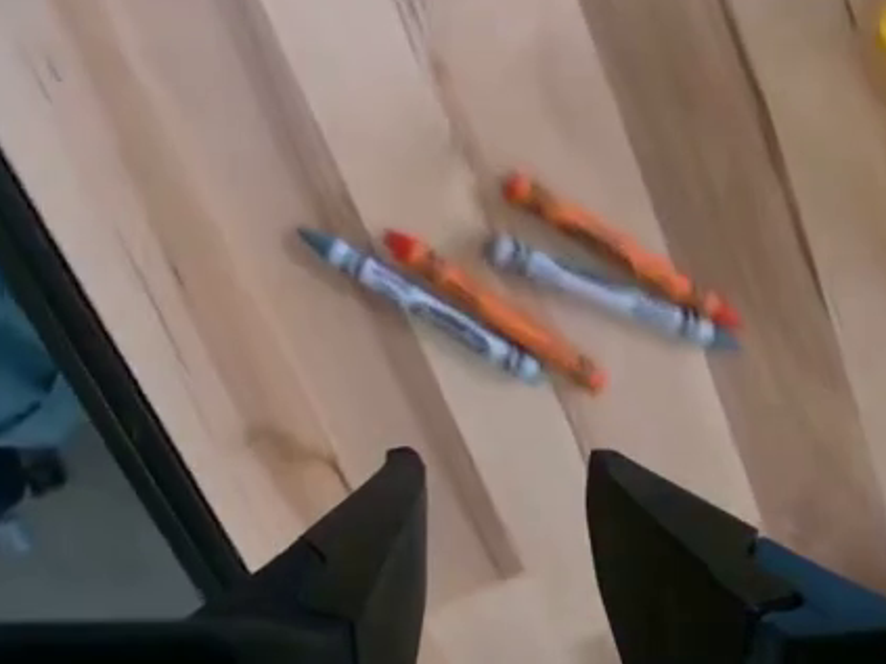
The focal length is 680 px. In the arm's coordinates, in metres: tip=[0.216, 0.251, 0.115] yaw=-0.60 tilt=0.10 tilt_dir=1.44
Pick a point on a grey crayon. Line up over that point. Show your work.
Grey crayon: at (378, 277)
Spot straight below the gripper: (502, 325)
Error right in the picture ≈ -0.040 m
Error up in the picture ≈ 0.016 m
Picture right, in the arm's axes = (cos(yaw), sin(yaw)) = (cos(-0.60), sin(-0.60)) = (0.825, -0.565)
Picture up, in the arm's axes = (-sin(yaw), cos(yaw)) = (0.565, 0.825)
Move = error right × picture right + error up × picture up = -0.040 × (0.825, -0.565) + 0.016 × (0.565, 0.825) = (-0.024, 0.036) m
Target = tip + move = (0.216, 0.251) + (-0.024, 0.036) = (0.192, 0.287) m
Length of the move = √((-0.024)² + 0.036²) = 0.043 m
Lined up before moving (within 0.02 m)? 0.043 ≥ 0.02, so no
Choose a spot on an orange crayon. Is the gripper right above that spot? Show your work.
Orange crayon: at (512, 323)
Spot straight below the gripper: (502, 325)
Error right in the picture ≈ 0.003 m
Error up in the picture ≈ 0.001 m
Picture right, in the arm's axes = (cos(yaw), sin(yaw)) = (cos(-0.60), sin(-0.60)) = (0.825, -0.565)
Picture up, in the arm's axes = (-sin(yaw), cos(yaw)) = (0.565, 0.825)
Move = error right × picture right + error up × picture up = 0.003 × (0.825, -0.565) + 0.001 × (0.565, 0.825) = (0.003, -0.001) m
Target = tip + move = (0.216, 0.251) + (0.003, -0.001) = (0.219, 0.250) m
Length of the move = √(0.003² + (-0.001)²) = 0.003 m
Lined up (within 0.02 m)? 0.003 < 0.02, so yes
